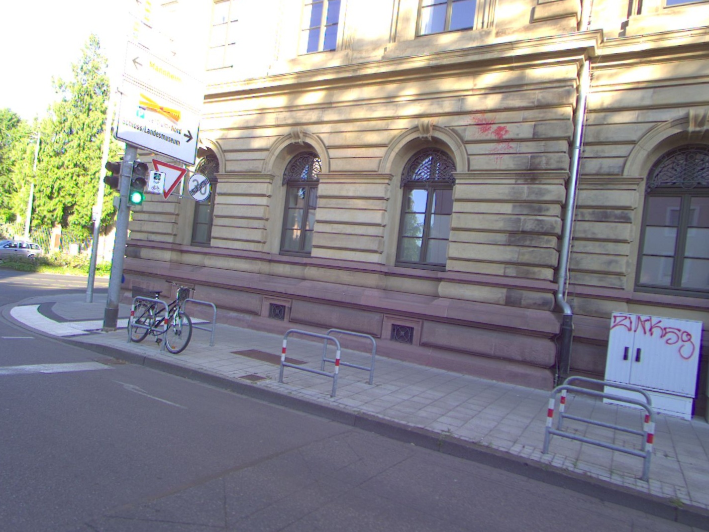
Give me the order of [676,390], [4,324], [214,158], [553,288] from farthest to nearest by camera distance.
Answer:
[214,158]
[4,324]
[553,288]
[676,390]

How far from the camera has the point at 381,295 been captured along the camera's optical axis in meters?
10.1

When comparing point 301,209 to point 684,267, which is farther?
point 301,209

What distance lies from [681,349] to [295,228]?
28.0ft

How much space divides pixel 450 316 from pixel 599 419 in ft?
10.0

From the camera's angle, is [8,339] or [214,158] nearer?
[8,339]

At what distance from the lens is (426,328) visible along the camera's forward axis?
9.36 metres

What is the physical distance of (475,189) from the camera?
30.4 ft

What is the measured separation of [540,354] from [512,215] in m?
2.42

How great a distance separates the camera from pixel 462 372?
8.88 metres

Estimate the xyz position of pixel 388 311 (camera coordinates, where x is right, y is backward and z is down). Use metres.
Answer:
(0.66, -9.81, 0.89)

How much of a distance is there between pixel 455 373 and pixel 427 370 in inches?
20.5

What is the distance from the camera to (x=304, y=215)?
47.6 ft

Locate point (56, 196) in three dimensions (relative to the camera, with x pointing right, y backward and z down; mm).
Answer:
(-24632, -39741, -5504)

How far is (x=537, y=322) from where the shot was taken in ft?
27.5

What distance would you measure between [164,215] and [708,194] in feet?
40.0

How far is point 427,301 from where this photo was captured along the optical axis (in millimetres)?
9860

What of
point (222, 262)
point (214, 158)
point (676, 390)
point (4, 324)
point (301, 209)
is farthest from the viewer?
point (301, 209)

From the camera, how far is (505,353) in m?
8.61

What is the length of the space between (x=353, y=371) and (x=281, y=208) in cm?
536

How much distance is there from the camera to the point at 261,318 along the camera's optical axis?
11319 mm

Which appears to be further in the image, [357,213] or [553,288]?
[357,213]

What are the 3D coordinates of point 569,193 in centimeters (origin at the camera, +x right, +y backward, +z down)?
(376, -884, -122)
